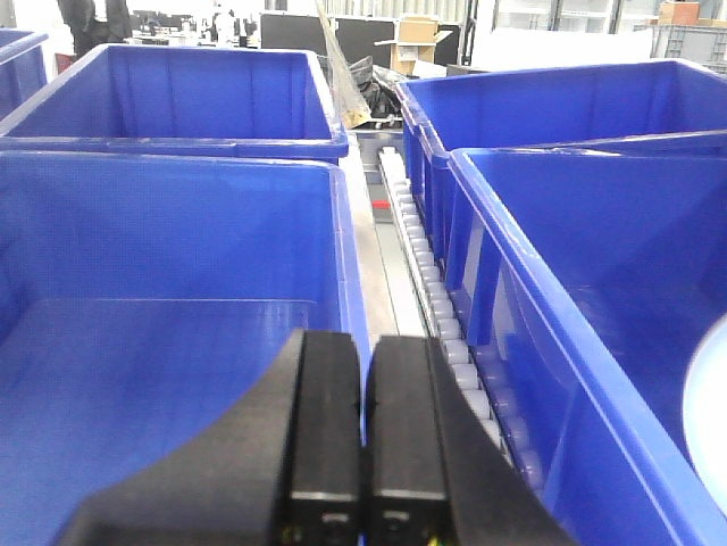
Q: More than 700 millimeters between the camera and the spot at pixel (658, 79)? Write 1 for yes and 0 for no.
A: 1
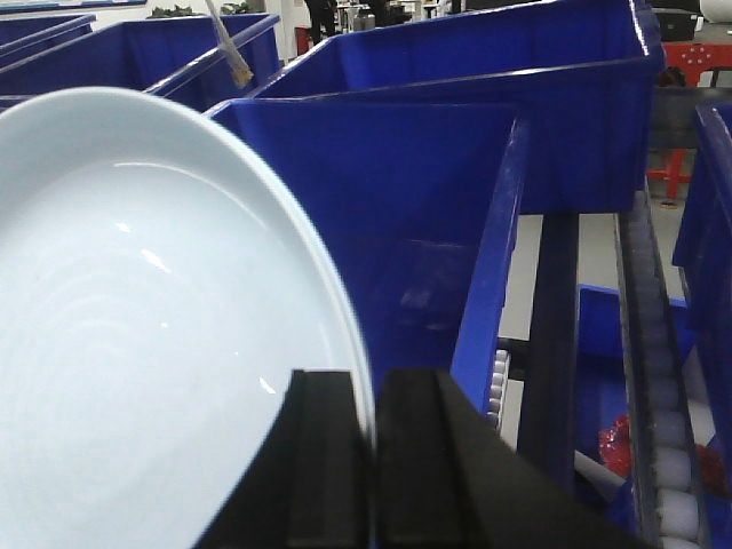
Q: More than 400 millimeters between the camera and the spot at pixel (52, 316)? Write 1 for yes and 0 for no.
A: 0
